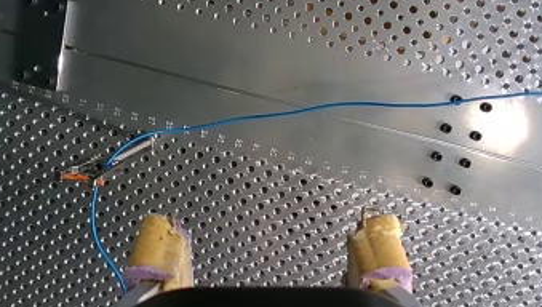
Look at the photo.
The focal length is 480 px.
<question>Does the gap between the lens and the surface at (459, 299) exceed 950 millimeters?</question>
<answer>nope</answer>
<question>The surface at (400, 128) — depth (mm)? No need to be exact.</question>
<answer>507 millimeters</answer>
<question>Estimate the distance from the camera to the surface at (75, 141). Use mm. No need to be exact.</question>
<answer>546 millimeters</answer>
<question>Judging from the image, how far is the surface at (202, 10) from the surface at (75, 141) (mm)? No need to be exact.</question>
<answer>207 millimeters</answer>
